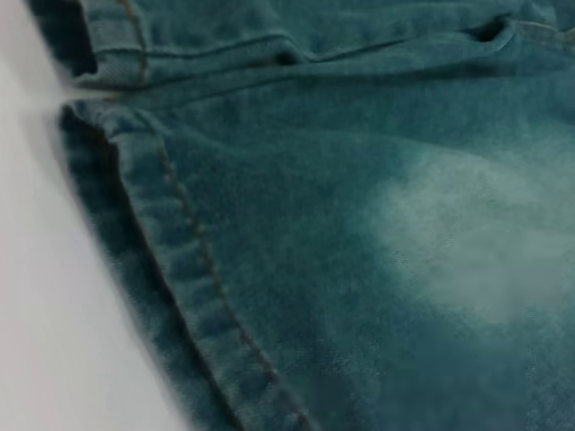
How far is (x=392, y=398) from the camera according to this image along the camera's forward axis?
0.218m

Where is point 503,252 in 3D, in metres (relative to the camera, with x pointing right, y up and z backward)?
(0.088, -0.015, -0.279)

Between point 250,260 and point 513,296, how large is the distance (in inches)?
4.54

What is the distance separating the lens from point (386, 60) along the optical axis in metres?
0.274

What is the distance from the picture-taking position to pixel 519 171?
310 mm

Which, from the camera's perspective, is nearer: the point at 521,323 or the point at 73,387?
the point at 73,387

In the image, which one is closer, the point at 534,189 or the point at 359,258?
the point at 359,258

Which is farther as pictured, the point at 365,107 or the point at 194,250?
the point at 365,107

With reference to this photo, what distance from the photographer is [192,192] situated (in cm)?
21.2

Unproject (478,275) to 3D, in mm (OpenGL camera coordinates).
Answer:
(74, -23, -265)

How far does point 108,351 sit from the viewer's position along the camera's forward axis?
0.607 feet

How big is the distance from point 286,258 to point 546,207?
0.146 m

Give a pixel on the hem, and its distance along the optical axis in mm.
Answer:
(189, 281), 203 mm

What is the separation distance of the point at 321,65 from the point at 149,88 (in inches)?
2.71

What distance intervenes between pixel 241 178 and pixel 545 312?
13.8 cm

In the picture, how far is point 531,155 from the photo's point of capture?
0.320 m

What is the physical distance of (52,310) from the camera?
0.183m

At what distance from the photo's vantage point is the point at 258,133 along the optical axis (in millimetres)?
241
